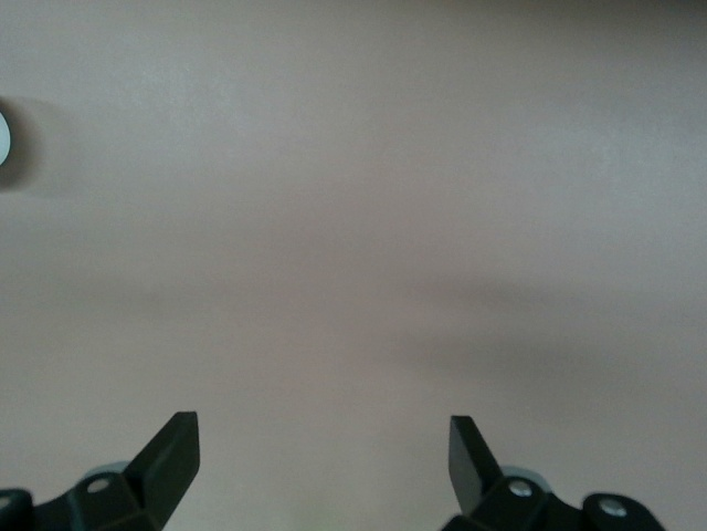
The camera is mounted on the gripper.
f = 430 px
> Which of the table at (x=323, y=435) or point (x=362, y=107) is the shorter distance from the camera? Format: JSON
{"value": "point (x=362, y=107)"}
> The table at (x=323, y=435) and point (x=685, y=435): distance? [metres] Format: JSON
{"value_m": 0.529}
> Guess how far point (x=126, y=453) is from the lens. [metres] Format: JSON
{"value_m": 0.626}
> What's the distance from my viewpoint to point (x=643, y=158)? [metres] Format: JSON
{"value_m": 0.543}
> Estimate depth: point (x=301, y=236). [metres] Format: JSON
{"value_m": 0.562}
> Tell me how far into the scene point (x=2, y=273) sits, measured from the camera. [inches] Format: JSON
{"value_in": 22.5}
